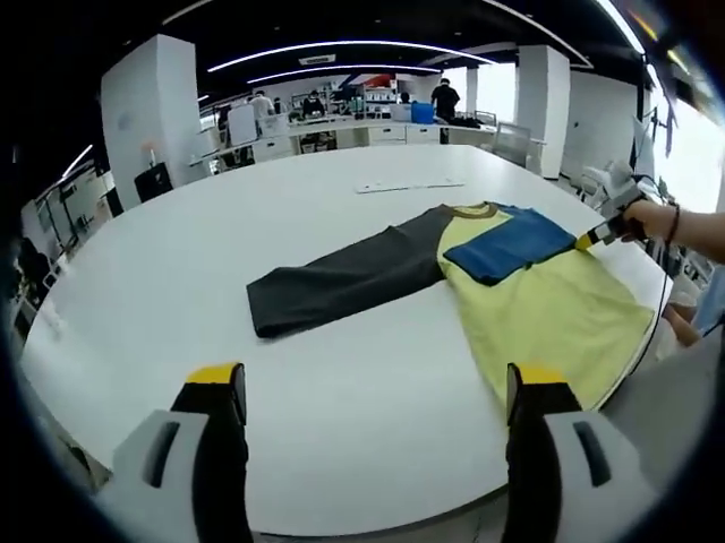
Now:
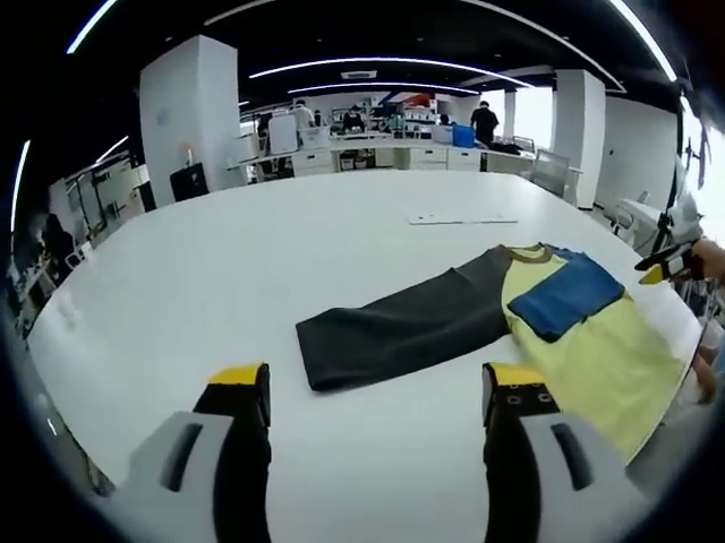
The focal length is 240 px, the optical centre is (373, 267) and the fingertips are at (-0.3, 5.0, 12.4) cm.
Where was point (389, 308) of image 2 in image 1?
[330, 264]
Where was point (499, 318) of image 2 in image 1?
[432, 265]
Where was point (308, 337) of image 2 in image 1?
[257, 295]
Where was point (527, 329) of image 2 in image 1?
[462, 274]
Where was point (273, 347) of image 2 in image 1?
[228, 309]
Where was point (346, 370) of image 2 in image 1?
[289, 317]
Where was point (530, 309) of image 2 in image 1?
[468, 257]
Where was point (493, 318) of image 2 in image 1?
[427, 265]
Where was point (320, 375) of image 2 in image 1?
[266, 322]
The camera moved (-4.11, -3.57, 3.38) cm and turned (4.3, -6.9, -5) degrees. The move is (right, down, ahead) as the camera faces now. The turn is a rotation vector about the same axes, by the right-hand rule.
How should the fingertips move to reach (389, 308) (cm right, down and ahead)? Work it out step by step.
Match in image 1: (330, 264)
Lens distortion: small
Without the rotation = (330, 264) rotated by (-4.3, 6.9, 5) degrees = (359, 280)
Disparity in x = 359 − 389 = -30 px
Pixels from centre = 359 − 373 = -14 px
Depth = (focal length × move right − pixels from centre × move ahead) / disparity = (240 × (-4.11) − (-14) × 3.38) / (-30) = (-986.4 − (-47.32)) / (-30) = -939.08 / (-30) = 31.3 cm
Right of the camera = (x − centre x) × depth / focal length = (389 − 373) × 31.3 / 240 = 2.1 cm
Down from the camera = (y − centre y) × depth / focal length = (308 − 267) × 31.3 / 240 = 5.3 cm
From the fingertips = (right, down, depth) − fingertips = (2.1, 5.3, 31.3) − (-0.3, 5.0, 12.4) = (2.4, 0.3, 18.9) cm
Would the fingertips close on that exact spot? no
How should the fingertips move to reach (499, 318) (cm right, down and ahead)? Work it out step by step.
Match in image 1: (432, 265)
Lens distortion: too large to triangulate
Estimated depth ≈ 26.9 cm
Right of the camera ≈ 15.9 cm
Down from the camera ≈ 6.4 cm
From the fingertips = (right, down, depth) − fingertips = (15.9, 6.4, 26.9) − (-0.3, 5.0, 12.4) = (16.2, 1.4, 14.5) cm
Would the fingertips close on that exact spot? no
